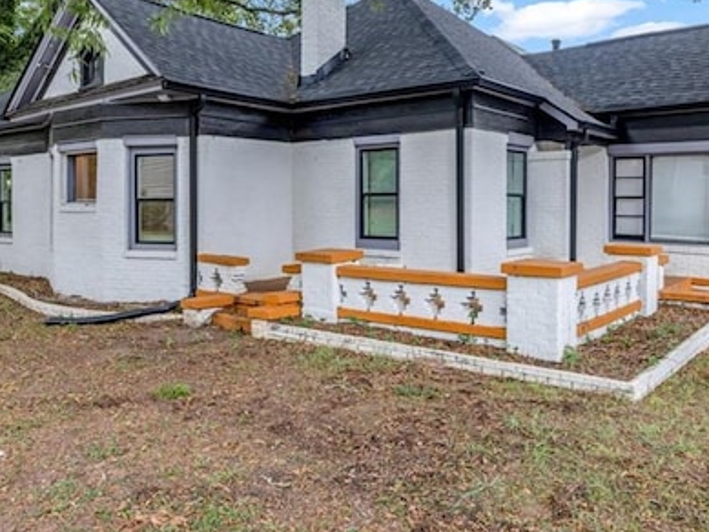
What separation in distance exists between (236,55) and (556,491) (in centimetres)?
1005

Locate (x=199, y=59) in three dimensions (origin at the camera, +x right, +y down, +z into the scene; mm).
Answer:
(-2718, -3640, 10676)

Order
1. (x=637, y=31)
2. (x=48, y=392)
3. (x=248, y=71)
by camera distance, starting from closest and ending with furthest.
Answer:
(x=48, y=392)
(x=248, y=71)
(x=637, y=31)

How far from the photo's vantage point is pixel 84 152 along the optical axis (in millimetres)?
10947

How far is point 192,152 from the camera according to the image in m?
9.85

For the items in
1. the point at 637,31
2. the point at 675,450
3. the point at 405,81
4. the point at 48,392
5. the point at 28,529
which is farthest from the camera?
the point at 637,31

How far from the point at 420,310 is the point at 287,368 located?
1.83 m

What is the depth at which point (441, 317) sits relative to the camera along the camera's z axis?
7530 mm

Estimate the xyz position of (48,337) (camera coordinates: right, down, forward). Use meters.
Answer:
(-4.26, 0.98, 8.79)

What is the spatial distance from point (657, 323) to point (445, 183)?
3.54 m

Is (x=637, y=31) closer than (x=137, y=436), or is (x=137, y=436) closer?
(x=137, y=436)

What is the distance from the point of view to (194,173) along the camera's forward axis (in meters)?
9.83

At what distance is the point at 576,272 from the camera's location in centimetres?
667

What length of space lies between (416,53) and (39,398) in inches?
298

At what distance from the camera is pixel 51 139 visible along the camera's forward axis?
11.4m

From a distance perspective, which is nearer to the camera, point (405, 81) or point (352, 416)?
point (352, 416)

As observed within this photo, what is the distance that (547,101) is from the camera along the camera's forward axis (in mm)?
10110

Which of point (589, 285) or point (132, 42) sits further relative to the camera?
point (132, 42)

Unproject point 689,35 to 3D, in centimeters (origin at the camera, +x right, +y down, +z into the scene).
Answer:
(711, -490, 1273)

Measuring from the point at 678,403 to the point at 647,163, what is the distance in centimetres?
704

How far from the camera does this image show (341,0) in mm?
11624

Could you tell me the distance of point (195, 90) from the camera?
9474 millimetres

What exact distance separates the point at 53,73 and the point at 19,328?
17.6 ft
